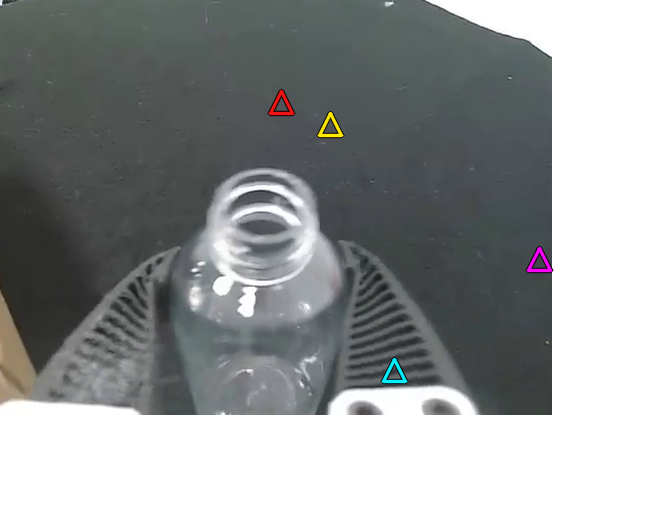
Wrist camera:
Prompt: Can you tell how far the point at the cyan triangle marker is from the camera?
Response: 0.089 metres.

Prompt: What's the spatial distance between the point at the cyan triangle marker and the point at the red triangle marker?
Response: 0.211 metres.

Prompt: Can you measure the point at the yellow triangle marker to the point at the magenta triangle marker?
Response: 0.124 metres.

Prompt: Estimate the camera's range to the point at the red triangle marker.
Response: 0.277 metres.

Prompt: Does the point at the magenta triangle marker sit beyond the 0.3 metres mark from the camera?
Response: No.

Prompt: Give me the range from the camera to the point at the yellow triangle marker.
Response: 0.265 metres.

